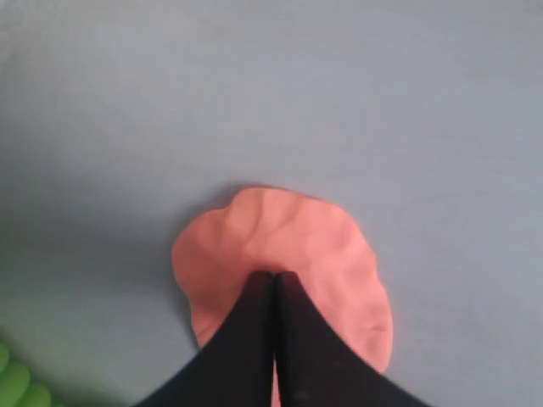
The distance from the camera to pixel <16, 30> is 141 mm.
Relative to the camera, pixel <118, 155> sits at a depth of 140 mm.
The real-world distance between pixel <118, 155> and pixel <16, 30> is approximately 54 mm.
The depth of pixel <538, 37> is 123 mm.
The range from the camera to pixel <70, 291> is 146 mm.
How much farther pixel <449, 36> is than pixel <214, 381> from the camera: 59 mm.
